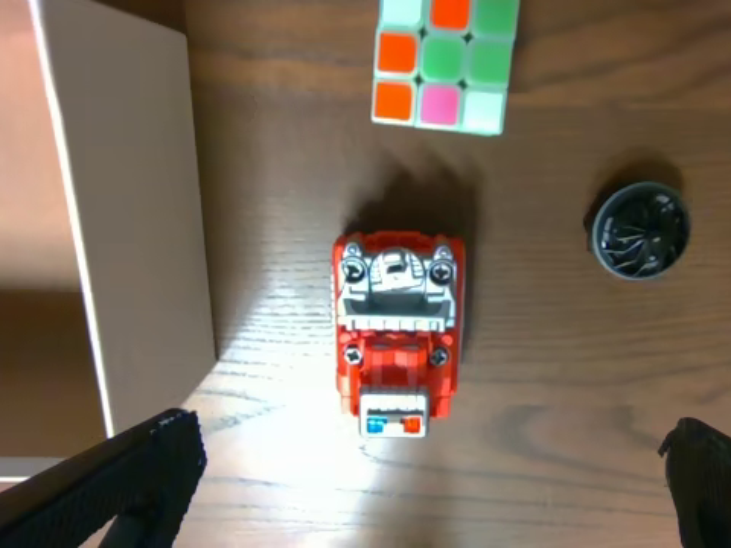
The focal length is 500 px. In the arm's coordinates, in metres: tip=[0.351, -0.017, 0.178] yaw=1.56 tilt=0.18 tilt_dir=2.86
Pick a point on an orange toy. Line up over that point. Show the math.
Orange toy: pixel (399, 268)
Going straight down, the gripper lands at: (415, 273)
Offset right in the image ≈ -0.007 m
Offset up in the image ≈ 0.002 m
Image right, in the arm's axes = (cos(yaw), sin(yaw)) = (cos(1.56), sin(1.56)) = (0.011, 1.000)
Image up, in the arm's axes = (-sin(yaw), cos(yaw)) = (-1.000, 0.011)
Move = offset right × image right + offset up × image up = -0.007 × (0.011, 1.000) + 0.002 × (-1.000, 0.011) = (-0.002, -0.007) m
Goal = tip + move = (0.351, -0.017) + (-0.002, -0.007) = (0.349, -0.024) m
Distance to move = √((-0.002)² + (-0.007)²) = 0.007 m
Already lined up (within 0.02 m)? 0.007 < 0.02, so yes
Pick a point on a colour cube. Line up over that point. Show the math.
Colour cube: pixel (443, 38)
Going straight down, the gripper lands at: (415, 273)
Offset right in the image ≈ 0.011 m
Offset up in the image ≈ 0.098 m
Image right, in the arm's axes = (cos(yaw), sin(yaw)) = (cos(1.56), sin(1.56)) = (0.011, 1.000)
Image up, in the arm's axes = (-sin(yaw), cos(yaw)) = (-1.000, 0.011)
Move = offset right × image right + offset up × image up = 0.011 × (0.011, 1.000) + 0.098 × (-1.000, 0.011) = (-0.098, 0.012) m
Goal = tip + move = (0.351, -0.017) + (-0.098, 0.012) = (0.253, -0.005) m
Distance to move = √((-0.098)² + 0.012²) = 0.099 m
Already lined up (within 0.02 m)? 0.099 ≥ 0.02, so no
